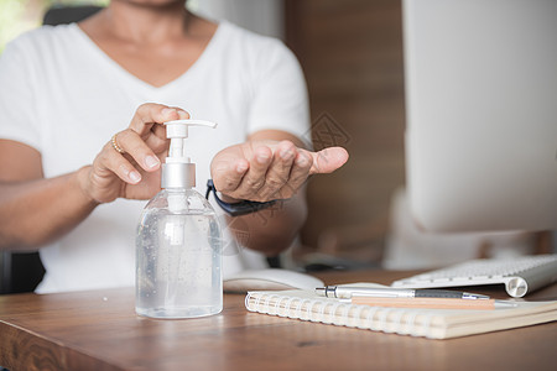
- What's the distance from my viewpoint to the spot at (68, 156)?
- approx. 124.0 centimetres
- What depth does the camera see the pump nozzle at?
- approx. 81.2 centimetres
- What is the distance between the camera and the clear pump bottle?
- approx. 82.7 centimetres
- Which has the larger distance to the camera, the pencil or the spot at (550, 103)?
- the spot at (550, 103)
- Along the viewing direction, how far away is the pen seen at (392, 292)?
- approx. 82.2 centimetres
